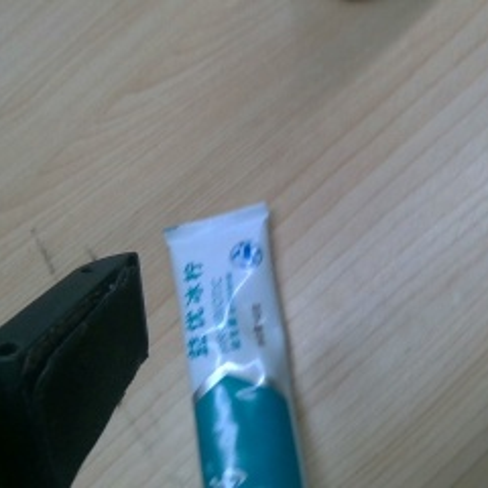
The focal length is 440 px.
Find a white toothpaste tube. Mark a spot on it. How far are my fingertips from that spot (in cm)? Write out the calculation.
Where the fingertips would meet: pixel (336, 273), depth: about 11.4 cm
White toothpaste tube: pixel (218, 245), depth: about 17.7 cm
Ahead = object depth - fingertip depth = 17.7 - 11.4 = 6.3 cm
Right of the fingertips: about -4.2 cm
Down from the fingertips: about -0.7 cm
Distance = sqrt(ahead^2 + right^2 + down^2) = sqrt(6.3^2 + (-4.2)^2 + (-0.7)^2) = 7.6 cm
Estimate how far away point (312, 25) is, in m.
0.212
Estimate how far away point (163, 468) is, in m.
0.172
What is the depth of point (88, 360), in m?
0.071
